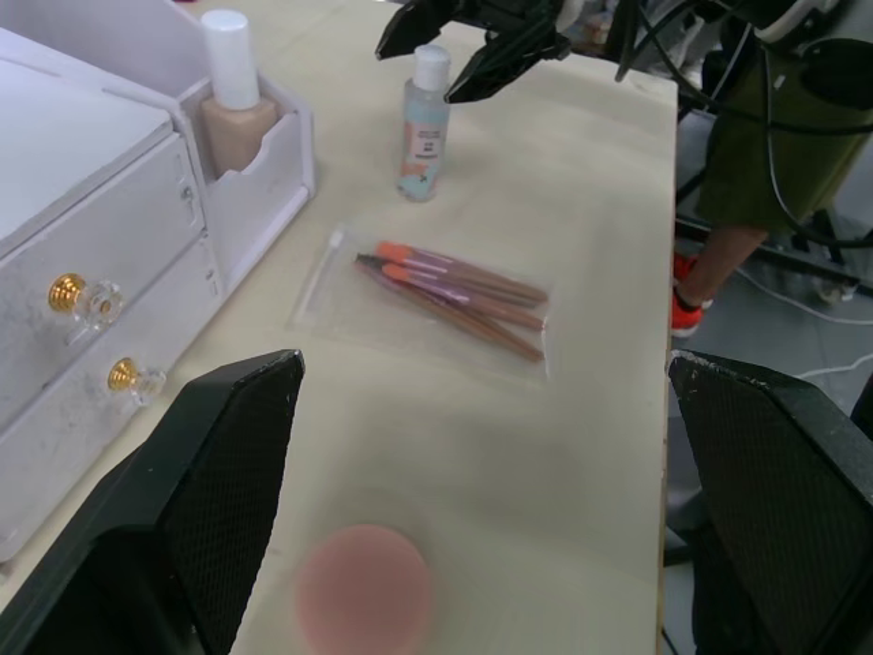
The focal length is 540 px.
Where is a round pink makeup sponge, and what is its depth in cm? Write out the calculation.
Location: (362, 594)
Edges: (295, 590), (430, 590)
Apparent span = 430 - 295 = 135 px
Actual span ≈ 5.3 cm
Distance = focal length × actual span / apparent span = 540 × 5.3 / 135 = 21.2 cm
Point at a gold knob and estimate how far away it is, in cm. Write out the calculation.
Location: (68, 287)
Edges: (55, 310), (74, 274)
Apparent span = √((74 - 55)² + (310 - 274)²) = 41 px
Actual span ≈ 1.4 cm
Distance = focal length × actual span / apparent span = 540 × 1.4 / 41 = 18.4 cm
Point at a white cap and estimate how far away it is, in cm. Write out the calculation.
Location: (225, 27)
Edges: (209, 63), (252, 55)
Apparent span = √((252 - 209)² + (63 - 55)²) = 44 px
Actual span ≈ 2.3 cm
Distance = focal length × actual span / apparent span = 540 × 2.3 / 44 = 28.2 cm
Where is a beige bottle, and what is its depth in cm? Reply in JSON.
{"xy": [238, 116], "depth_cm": 30.6}
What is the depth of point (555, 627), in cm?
22.0
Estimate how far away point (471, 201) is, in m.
0.408
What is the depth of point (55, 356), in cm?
19.2
